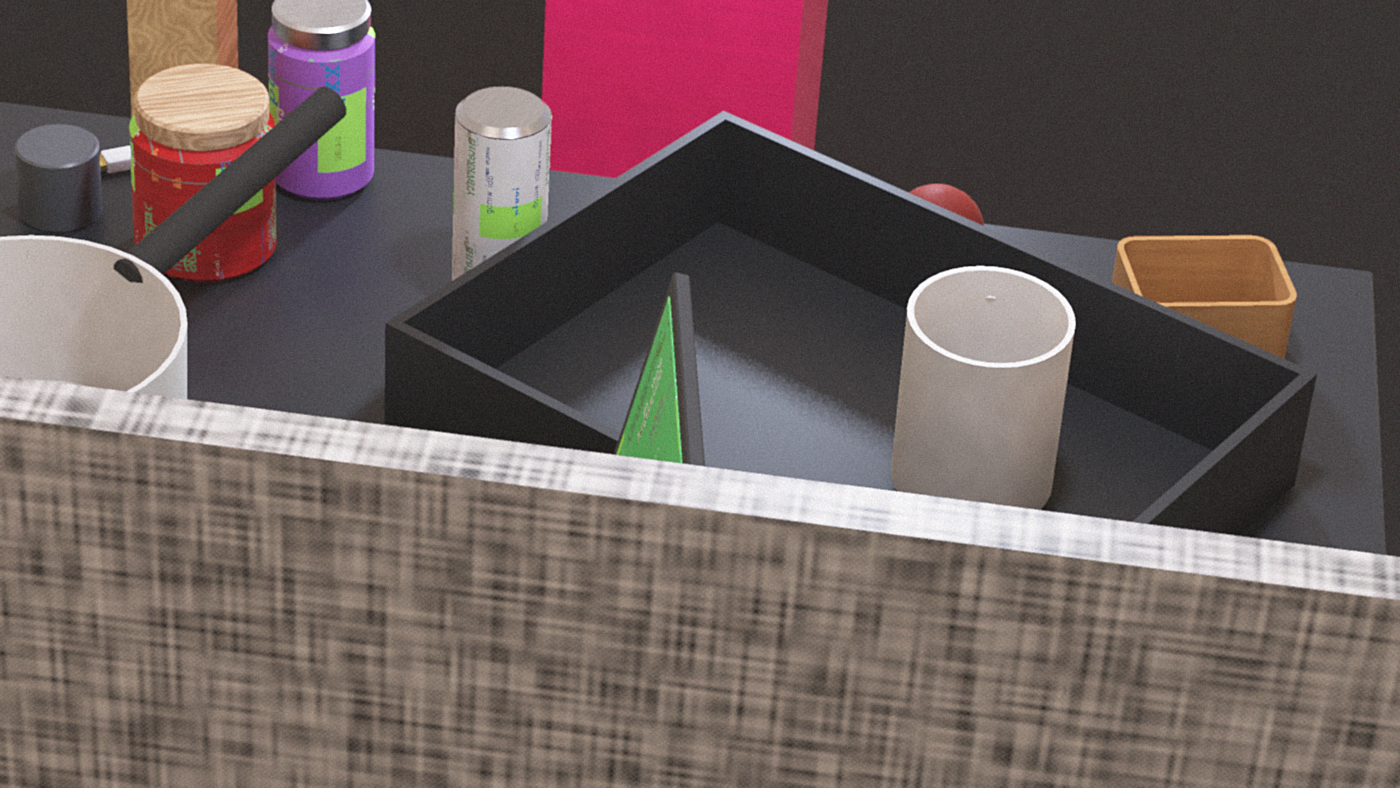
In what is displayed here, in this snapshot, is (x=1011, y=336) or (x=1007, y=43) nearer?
(x=1011, y=336)

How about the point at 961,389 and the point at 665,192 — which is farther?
the point at 665,192

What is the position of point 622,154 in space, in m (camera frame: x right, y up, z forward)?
(-0.073, 0.225, 3.208)

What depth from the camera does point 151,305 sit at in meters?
1.817

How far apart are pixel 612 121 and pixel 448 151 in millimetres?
621

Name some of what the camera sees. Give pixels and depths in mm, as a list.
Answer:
- mug [982, 405]: 1756 mm

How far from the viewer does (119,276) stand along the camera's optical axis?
1.824m

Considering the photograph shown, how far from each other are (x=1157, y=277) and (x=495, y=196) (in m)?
0.395

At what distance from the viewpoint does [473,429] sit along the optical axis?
71.20 inches

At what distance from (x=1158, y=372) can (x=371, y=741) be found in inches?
36.36

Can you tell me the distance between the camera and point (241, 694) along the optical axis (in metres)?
1.040

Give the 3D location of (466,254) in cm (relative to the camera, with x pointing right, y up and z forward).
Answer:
(-13.2, 7.9, 192.2)

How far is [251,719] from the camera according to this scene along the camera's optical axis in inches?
41.17

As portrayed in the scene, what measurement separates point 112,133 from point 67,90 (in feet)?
5.847

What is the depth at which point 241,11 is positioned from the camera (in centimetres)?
400.3

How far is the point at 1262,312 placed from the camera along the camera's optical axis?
1.926 metres

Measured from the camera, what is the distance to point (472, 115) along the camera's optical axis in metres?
1.880

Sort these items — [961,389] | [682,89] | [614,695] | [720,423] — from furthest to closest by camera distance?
1. [682,89]
2. [720,423]
3. [961,389]
4. [614,695]
